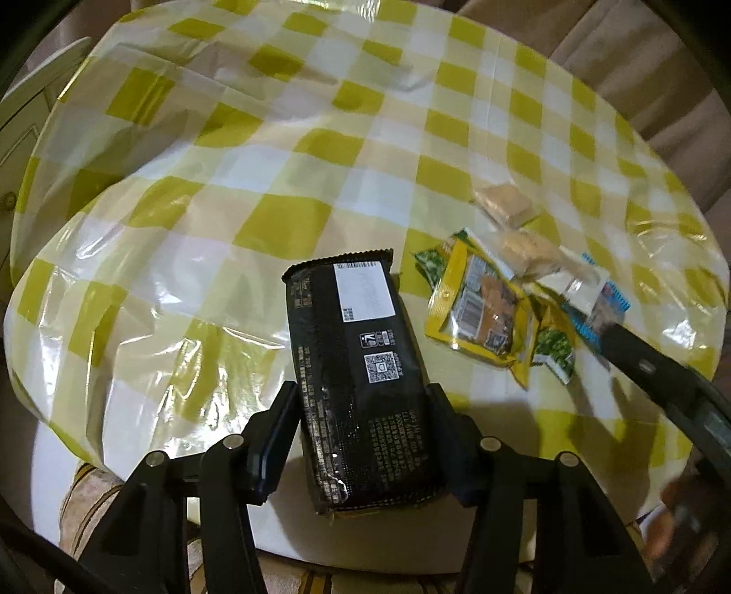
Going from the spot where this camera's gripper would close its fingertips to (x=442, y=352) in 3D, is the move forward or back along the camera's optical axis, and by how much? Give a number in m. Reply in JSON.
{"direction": "forward", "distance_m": 0.032}

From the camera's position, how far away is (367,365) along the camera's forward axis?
0.118 meters

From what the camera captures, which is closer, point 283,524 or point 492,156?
point 283,524

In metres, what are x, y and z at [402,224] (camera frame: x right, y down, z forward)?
(0.031, -0.067, 0.201)

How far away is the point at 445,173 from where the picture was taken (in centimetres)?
24.2

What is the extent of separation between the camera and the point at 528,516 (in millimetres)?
124

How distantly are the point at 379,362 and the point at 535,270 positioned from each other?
15.7 centimetres

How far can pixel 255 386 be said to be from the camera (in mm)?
139

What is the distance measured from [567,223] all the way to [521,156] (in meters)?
0.110

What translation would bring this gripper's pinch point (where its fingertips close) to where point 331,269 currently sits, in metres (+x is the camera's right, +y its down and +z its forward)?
(-0.015, -0.058, 0.011)

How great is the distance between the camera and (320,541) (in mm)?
110

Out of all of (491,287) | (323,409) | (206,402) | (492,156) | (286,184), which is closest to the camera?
(323,409)

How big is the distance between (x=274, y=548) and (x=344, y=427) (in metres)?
0.088

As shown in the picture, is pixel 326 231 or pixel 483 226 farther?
pixel 483 226

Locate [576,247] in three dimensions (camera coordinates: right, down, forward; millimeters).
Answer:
(243, -76, 242)

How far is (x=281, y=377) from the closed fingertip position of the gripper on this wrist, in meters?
0.044

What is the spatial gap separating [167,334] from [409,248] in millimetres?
169

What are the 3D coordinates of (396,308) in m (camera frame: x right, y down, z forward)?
(0.017, -0.003, 0.132)

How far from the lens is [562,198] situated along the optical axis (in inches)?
11.03

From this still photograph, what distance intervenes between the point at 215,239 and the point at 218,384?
0.099 meters

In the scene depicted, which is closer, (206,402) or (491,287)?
(206,402)

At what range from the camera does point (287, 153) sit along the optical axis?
218 millimetres

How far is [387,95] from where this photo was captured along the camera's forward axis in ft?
0.912

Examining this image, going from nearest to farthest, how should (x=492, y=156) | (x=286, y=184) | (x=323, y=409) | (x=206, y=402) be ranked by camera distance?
(x=323, y=409) → (x=206, y=402) → (x=286, y=184) → (x=492, y=156)

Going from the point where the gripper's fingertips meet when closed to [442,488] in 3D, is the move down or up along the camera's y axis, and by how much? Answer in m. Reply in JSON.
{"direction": "down", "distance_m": 0.034}

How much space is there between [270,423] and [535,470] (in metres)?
0.086

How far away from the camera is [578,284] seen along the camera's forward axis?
0.179 meters
